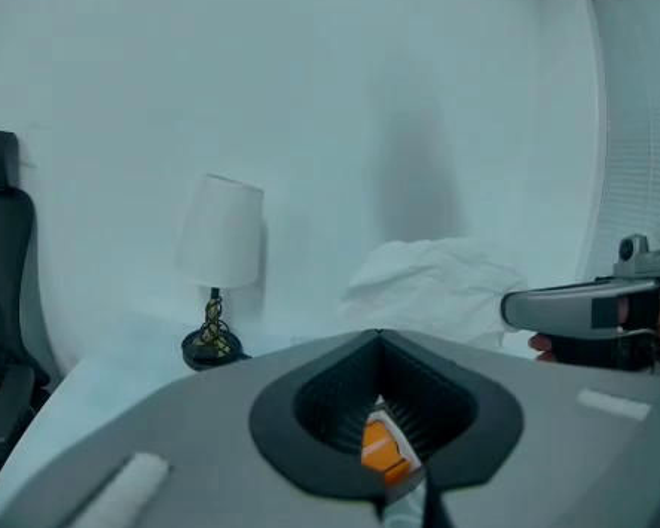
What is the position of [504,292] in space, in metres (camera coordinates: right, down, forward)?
(0.123, 0.025, 0.131)

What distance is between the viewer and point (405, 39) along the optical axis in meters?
0.425

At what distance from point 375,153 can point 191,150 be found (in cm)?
44.5

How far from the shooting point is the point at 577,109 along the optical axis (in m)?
0.369

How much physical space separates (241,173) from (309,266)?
0.912 ft

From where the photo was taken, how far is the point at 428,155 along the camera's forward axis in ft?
1.794

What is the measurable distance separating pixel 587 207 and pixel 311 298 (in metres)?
0.920

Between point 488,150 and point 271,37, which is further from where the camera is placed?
point 488,150

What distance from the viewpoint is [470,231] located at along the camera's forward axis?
2.124 feet

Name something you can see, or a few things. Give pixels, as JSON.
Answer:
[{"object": "tissue", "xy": [422, 280]}]

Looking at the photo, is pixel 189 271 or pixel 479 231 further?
pixel 479 231

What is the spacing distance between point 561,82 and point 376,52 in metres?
0.780

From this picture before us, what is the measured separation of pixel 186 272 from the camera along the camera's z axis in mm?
375

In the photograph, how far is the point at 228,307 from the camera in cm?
57.7

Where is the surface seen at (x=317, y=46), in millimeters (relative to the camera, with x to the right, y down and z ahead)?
(-63, -531, 414)

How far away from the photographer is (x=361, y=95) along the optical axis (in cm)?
47.1

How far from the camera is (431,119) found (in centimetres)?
51.5

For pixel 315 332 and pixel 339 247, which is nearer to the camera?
pixel 339 247
